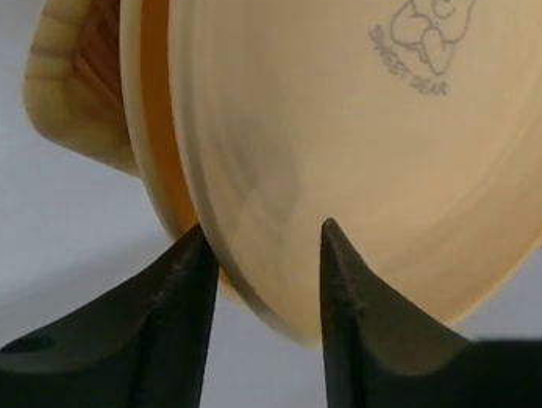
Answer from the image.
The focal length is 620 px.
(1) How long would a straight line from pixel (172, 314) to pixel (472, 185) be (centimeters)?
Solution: About 15.3 cm.
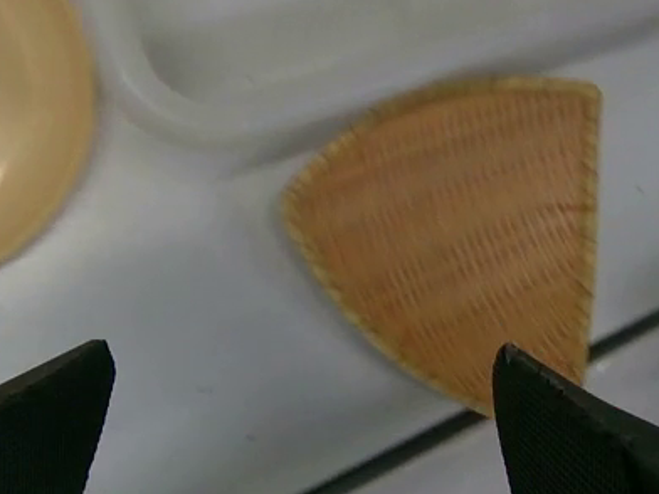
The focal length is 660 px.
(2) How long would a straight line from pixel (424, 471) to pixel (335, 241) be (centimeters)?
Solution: About 16.5 cm.
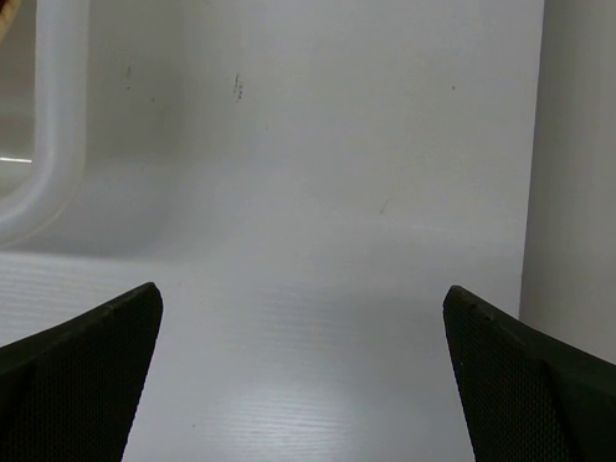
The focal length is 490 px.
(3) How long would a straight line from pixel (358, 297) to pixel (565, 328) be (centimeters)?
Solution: About 17.2 cm.
